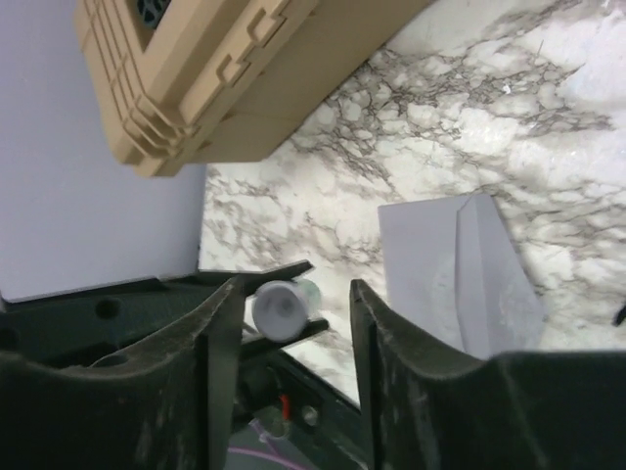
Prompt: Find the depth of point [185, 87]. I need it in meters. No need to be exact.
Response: 0.35 m

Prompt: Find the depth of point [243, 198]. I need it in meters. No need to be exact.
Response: 0.62 m

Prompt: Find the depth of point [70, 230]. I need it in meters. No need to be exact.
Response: 0.60 m

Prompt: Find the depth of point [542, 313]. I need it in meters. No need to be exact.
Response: 0.34 m

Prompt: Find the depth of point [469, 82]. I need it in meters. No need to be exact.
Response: 0.37 m

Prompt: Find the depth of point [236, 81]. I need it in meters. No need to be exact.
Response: 0.34 m

